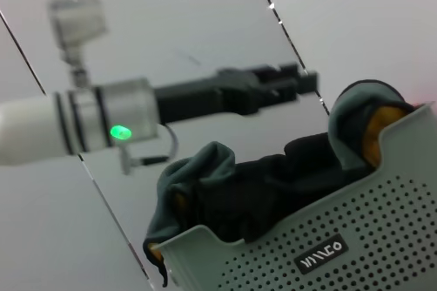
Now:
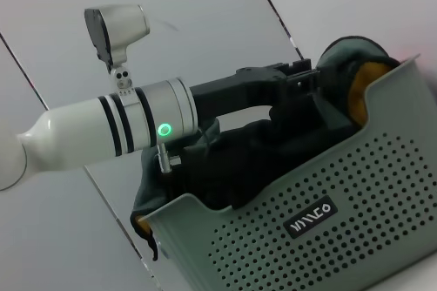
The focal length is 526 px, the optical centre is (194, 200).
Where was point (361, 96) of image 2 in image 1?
[376, 138]
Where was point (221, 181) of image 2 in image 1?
[235, 215]
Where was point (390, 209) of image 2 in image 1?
[400, 250]
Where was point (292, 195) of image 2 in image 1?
[303, 232]
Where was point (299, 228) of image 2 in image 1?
[309, 265]
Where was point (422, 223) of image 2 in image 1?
[432, 265]
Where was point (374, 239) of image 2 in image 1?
[384, 278]
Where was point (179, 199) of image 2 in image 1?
[193, 229]
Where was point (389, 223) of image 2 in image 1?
[399, 264]
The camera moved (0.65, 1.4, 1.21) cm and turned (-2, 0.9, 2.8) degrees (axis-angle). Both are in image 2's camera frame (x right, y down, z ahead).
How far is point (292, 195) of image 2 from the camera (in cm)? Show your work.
In image 1: (303, 232)
Lens distortion: small
Corrected for the turn = (303, 232) rotated by (2, -0.9, -2.8) degrees = (295, 208)
Disparity in y = 208 - 195 = 13 px
Pixels from centre = 208 - 200 = 8 px
Depth = (focal length * move down - pixels from centre * move ahead) / disparity = (526 * 1.4 - 8 * 1.21) / 13 = (736.4 - 9.68) / 13 = 726.72 / 13 = 55.9 cm
